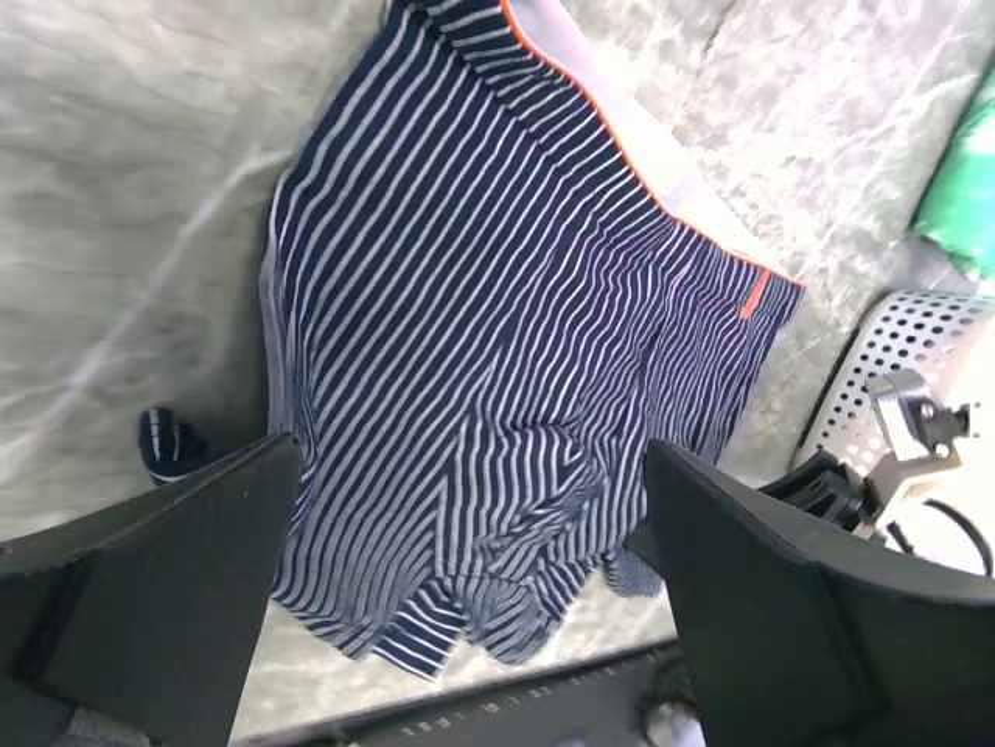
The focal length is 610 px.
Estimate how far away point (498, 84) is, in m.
0.20
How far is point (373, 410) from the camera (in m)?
0.22
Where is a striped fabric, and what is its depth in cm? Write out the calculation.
Position in the image: (492, 315)
Edges: (342, 650), (598, 117)
Size in the image = sqrt((598 - 342)**2 + (650 - 117)**2) = 591 px
True size ~ 23.5 cm
Depth = focal length * true size / size in the image = 610 * 23.5 / 591 = 24.3 cm
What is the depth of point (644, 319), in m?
0.30
